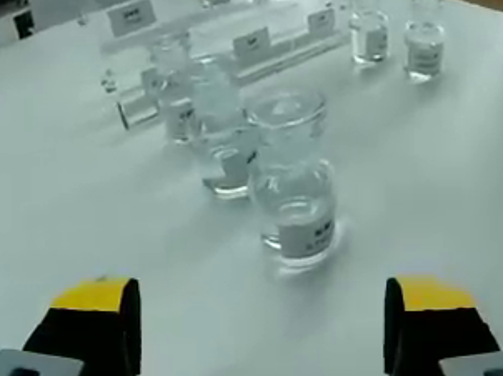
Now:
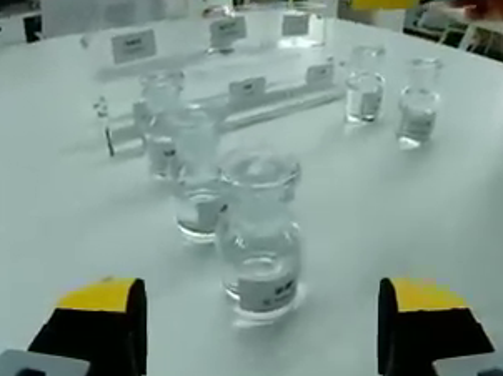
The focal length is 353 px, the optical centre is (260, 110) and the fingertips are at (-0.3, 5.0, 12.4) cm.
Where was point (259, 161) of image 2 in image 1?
[283, 102]
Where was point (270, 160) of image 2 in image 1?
[294, 98]
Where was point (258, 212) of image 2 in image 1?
[289, 152]
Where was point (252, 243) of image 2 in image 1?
[285, 187]
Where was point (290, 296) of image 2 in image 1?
[330, 237]
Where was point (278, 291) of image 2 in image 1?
[318, 234]
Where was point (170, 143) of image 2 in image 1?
[186, 104]
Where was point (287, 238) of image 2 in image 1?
[318, 178]
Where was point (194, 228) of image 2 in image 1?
[221, 185]
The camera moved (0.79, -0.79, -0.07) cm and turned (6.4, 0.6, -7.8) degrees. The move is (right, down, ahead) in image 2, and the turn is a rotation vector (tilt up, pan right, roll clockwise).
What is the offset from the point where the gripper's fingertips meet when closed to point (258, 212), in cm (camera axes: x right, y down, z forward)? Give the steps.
Same point in image 1: (289, 152)
Lens distortion: small
Without the rotation = (289, 152) rotated by (-6.4, -0.6, 7.8) degrees = (277, 196)
Shift in x = 277 - 258 = 19 px
Pixels from centre = 277 - 260 = 17 px
Depth = (focal length · move right - pixels from centre · move ahead) / shift = (353 · 0.79 - 17 · (-0.07)) / 19 = (278.87 - (-1.19)) / 19 = 280.06 / 19 = 14.7 cm
Right of the camera ≈ -0.1 cm
Down from the camera ≈ 4.4 cm
From the fingertips = (right, down, depth) - fingertips = (-0.1, 4.4, 14.7) - (-0.3, 5.0, 12.4) = (0.2, -0.6, 2.3) cm
Is that point where the fingertips would close? no
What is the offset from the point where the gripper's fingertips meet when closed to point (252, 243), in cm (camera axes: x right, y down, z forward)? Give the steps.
Same point in image 1: (285, 187)
Lens distortion: too large to triangulate
Estimated depth ≈ 15.9 cm
Right of the camera ≈ -0.4 cm
Down from the camera ≈ 6.3 cm
From the fingertips = (right, down, depth) - fingertips = (-0.4, 6.3, 15.9) - (-0.3, 5.0, 12.4) = (-0.1, 1.3, 3.5) cm
Is that point where the fingertips would close? no
